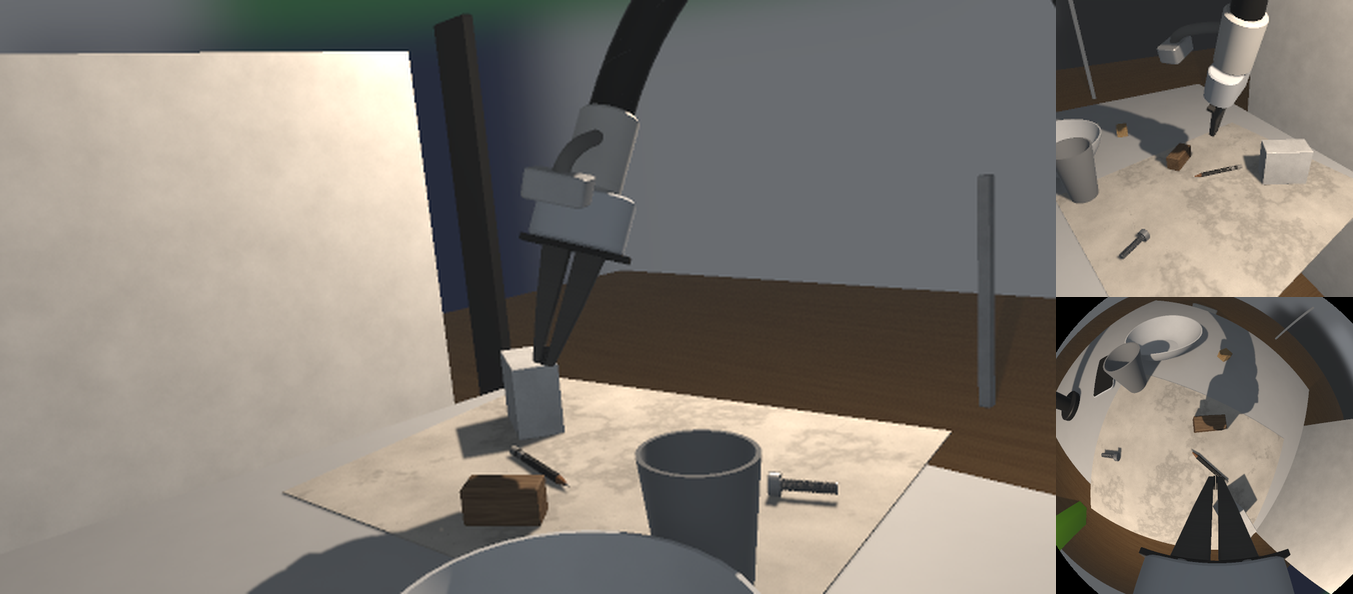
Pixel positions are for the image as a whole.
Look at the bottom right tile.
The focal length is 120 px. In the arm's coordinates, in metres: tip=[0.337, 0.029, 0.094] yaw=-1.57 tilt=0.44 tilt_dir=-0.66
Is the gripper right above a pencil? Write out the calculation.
Pencil: pixel (1208, 466)
Spot straight below the gripper: (1202, 466)
Offset right in the image ≈ 0.012 m
Offset up in the image ≈ 0.001 m
Image right, in the arm's axes = (cos(yaw), sin(yaw)) = (cos(-1.57), sin(-1.57)) = (0.001, -1.000)
Image up, in the arm's axes = (-sin(yaw), cos(yaw)) = (1.000, 0.001)
Move = offset right × image right + offset up × image up = 0.012 × (0.001, -1.000) + 0.001 × (1.000, 0.001) = (0.001, -0.012) m
New position = tip + move = (0.337, 0.029) + (0.001, -0.012) = (0.338, 0.017) m
Length of the move = √(0.001² + (-0.012)²) = 0.012 m
Lined up (within 0.02 m)? 0.012 < 0.02, so yes
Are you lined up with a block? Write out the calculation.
Block: pixel (1209, 423)
Spot straight below the gripper: (1202, 466)
Offset right in the image ≈ 0.007 m
Offset up in the image ≈ 0.086 m
Image right, in the arm's axes = (cos(yaw), sin(yaw)) = (cos(-1.57), sin(-1.57)) = (0.001, -1.000)
Image up, in the arm's axes = (-sin(yaw), cos(yaw)) = (1.000, 0.001)
Move = offset right × image right + offset up × image up = 0.007 × (0.001, -1.000) + 0.086 × (1.000, 0.001) = (0.086, -0.007) m
New position = tip + move = (0.337, 0.029) + (0.086, -0.007) = (0.423, 0.022) m
Length of the move = √(0.086² + (-0.007)²) = 0.086 m
Lined up (within 0.02 m)? 0.086 ≥ 0.02, so no
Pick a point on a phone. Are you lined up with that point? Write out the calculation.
Phone: pixel (1106, 382)
Spot straight below the gripper: (1202, 466)
Offset right in the image ≈ -0.265 m
Offset up in the image ≈ 0.203 m
Image right, in the arm's axes = (cos(yaw), sin(yaw)) = (cos(-1.57), sin(-1.57)) = (0.001, -1.000)
Image up, in the arm's axes = (-sin(yaw), cos(yaw)) = (1.000, 0.001)
Move = offset right × image right + offset up × image up = -0.265 × (0.001, -1.000) + 0.203 × (1.000, 0.001) = (0.203, 0.265) m
New position = tip + move = (0.337, 0.029) + (0.203, 0.265) = (0.540, 0.294) m
Length of the move = √(0.203² + 0.265²) = 0.334 m
Lined up (within 0.02 m)? 0.334 ≥ 0.02, so no
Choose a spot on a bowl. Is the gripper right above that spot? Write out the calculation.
Bowl: pixel (1165, 336)
Spot straight below the gripper: (1202, 466)
Offset right in the image ≈ -0.131 m
Offset up in the image ≈ 0.364 m
Image right, in the arm's axes = (cos(yaw), sin(yaw)) = (cos(-1.57), sin(-1.57)) = (0.001, -1.000)
Image up, in the arm's axes = (-sin(yaw), cos(yaw)) = (1.000, 0.001)
Move = offset right × image right + offset up × image up = -0.131 × (0.001, -1.000) + 0.364 × (1.000, 0.001) = (0.364, 0.131) m
New position = tip + move = (0.337, 0.029) + (0.364, 0.131) = (0.701, 0.160) m
Length of the move = √(0.364² + 0.131²) = 0.387 m
Lined up (within 0.02 m)? 0.387 ≥ 0.02, so no
